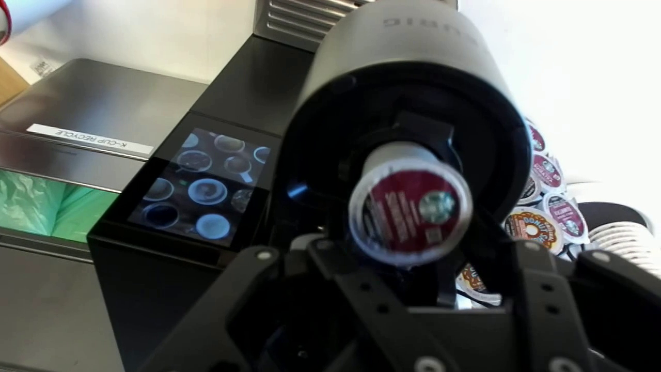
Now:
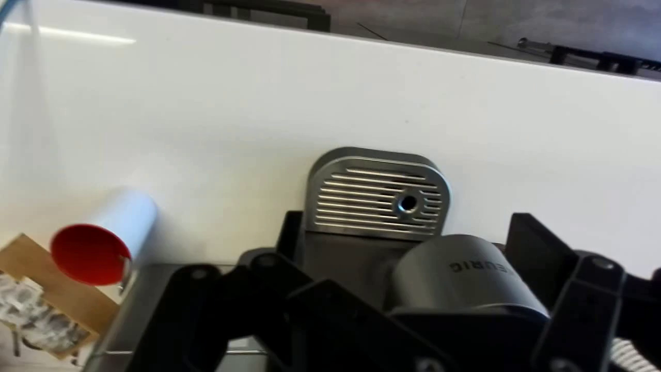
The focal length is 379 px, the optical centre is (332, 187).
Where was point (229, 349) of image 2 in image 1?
[125, 152]
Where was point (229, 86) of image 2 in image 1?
out of view
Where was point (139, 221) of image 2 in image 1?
out of view
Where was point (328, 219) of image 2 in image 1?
[284, 22]
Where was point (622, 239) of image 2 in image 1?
out of view
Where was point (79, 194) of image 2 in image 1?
out of view
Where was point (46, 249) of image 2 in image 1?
out of view
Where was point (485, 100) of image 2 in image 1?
out of view
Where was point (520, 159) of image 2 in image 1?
out of view
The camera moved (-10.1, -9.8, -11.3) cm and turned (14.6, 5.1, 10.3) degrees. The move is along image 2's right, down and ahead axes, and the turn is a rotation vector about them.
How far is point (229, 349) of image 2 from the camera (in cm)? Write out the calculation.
In image 1: (125, 152)
Lens distortion: small
Without the rotation = (125, 152) rotated by (-14.6, -5.1, -10.3) degrees = (79, 294)
Shift in x = 79 - 229 = -150 px
Pixels from centre = 79 - 332 = -253 px
Depth = (focal length × move right - pixels from centre × move ahead) / shift = (379 × (-10.1) - (-253) × (-11.3)) / (-150) = (-3827.9 - 2858.9) / (-150) = -6686.8 / (-150) = 44.6 cm
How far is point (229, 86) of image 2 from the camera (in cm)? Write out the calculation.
In image 1: out of view, so can't triangulate
Estimated depth ≈ 48.0 cm
